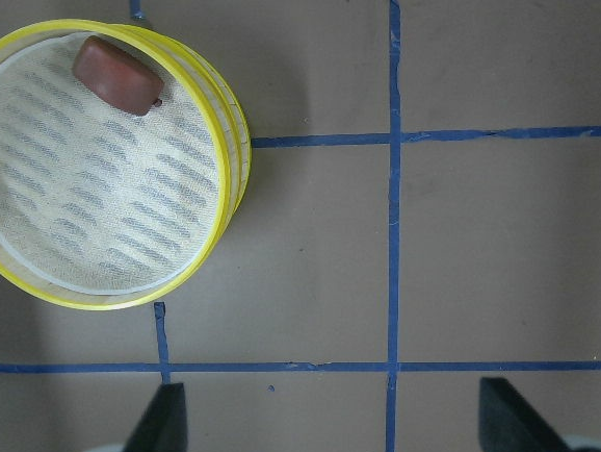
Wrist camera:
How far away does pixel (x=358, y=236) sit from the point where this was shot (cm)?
The estimated depth of pixel (x=358, y=236) from the camera is 48.5 cm.

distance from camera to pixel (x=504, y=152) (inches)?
Along the camera's viewing axis, pixel (x=504, y=152) is 18.0 in out.

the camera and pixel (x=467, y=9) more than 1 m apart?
Nope

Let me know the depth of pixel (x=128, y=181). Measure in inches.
The z-distance from the camera to pixel (x=128, y=181) is 15.5 in.

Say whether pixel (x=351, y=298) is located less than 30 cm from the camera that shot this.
Nope

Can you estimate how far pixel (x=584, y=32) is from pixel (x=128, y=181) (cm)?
Between pixel (x=128, y=181) and pixel (x=584, y=32), the distance is 42.1 cm.

